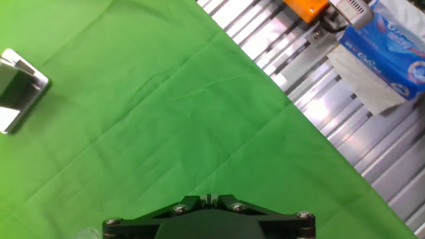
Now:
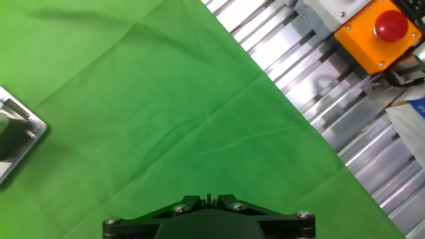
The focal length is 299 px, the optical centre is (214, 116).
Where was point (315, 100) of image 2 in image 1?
[266, 51]
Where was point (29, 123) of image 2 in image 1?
[34, 77]
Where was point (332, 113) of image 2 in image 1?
[281, 62]
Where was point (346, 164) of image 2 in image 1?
[294, 103]
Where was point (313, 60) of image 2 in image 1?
[263, 18]
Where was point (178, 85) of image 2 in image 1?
[152, 44]
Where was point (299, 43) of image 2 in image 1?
[252, 5]
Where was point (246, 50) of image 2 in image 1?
[208, 13]
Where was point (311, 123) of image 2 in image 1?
[264, 70]
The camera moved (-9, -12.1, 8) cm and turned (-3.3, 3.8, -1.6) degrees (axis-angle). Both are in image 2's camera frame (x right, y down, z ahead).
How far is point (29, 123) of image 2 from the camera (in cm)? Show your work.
Match in image 1: (34, 77)
Lens distortion: small
Corrected for the turn = (34, 77) rotated by (3.3, -3.8, 1.6) degrees = (5, 52)
Disparity in y = 52 - 123 = -71 px
Pixels from centre = 52 - 116 = -64 px
Depth = (focal length * move down - pixels from centre * move ahead) / disparity = (299 * (-12.1) - (-64) * 8) / (-71) = (-3617.9 - (-512)) / (-71) = -3105.9 / (-71) = 43.7 cm
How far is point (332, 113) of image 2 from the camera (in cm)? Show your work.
Match in image 1: (281, 62)
Lens distortion: small
Corrected for the turn = (281, 62) rotated by (3.3, -3.8, 1.6) degrees = (263, 46)
Disparity in x = 263 - 332 = -69 px
Pixels from centre = 263 - 214 = 49 px
Depth = (focal length * move right - pixels from centre * move ahead) / disparity = (299 * (-9) - 49 * 8) / (-69) = (-2691 - 392) / (-69) = -3083 / (-69) = 44.7 cm
